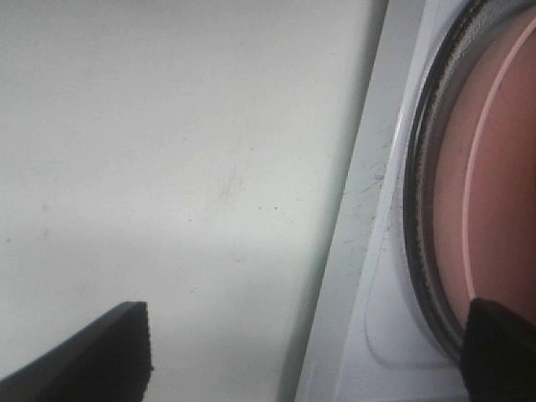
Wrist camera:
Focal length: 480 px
**Measure the sideways offset of the pink plate located at <499, 221> from the jaws.**
That's 0.105 m to the right.

**Measured only along the gripper's pointing direction, how far away from the fingertips is the pink plate located at <499, 221>?**
0.135 m in the pointing direction.

